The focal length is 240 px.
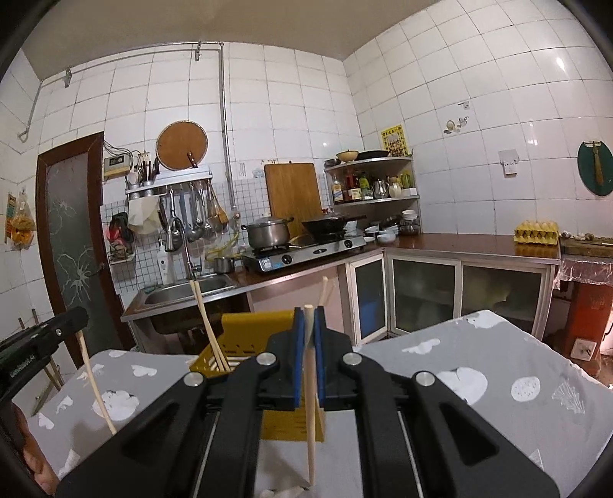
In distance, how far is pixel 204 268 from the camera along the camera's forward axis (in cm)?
142.6

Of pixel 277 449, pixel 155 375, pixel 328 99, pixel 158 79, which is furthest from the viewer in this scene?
pixel 328 99

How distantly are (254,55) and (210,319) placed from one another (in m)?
2.122

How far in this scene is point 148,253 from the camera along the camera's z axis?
50.67 inches

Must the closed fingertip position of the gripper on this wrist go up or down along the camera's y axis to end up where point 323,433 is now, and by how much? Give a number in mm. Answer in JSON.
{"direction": "down", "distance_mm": 205}

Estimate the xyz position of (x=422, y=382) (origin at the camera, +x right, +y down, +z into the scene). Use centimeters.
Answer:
(3.7, 4.2, 6.1)

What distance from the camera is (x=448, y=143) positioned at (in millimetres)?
1406

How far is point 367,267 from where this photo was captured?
143.8 cm

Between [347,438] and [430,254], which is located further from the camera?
[430,254]

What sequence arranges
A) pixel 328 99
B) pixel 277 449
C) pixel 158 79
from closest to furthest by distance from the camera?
pixel 277 449
pixel 158 79
pixel 328 99

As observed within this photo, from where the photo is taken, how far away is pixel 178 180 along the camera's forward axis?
4.229 feet

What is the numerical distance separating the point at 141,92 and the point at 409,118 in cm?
214.4

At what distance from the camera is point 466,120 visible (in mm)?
1205

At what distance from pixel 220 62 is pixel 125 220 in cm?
144.0

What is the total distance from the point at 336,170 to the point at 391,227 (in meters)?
0.658

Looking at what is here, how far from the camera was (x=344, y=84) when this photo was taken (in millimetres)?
2021

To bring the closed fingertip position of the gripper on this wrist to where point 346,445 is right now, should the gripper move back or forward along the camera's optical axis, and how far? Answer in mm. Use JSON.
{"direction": "forward", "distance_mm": 93}

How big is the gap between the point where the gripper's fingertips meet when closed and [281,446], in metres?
0.247

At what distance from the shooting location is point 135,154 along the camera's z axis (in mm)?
1161

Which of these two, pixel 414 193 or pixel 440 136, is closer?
pixel 440 136

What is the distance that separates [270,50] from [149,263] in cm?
208.3

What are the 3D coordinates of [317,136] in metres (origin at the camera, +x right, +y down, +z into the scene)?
(0.091, -1.002, 1.888)

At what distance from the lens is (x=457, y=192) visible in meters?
1.458

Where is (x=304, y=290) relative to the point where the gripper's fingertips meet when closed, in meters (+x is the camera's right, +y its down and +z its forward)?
(-0.019, 0.171, 1.131)

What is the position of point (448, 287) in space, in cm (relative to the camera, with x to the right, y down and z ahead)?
(78.1, 20.0, 113.4)

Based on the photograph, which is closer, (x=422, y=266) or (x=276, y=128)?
(x=422, y=266)

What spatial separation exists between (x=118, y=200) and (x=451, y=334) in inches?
69.95
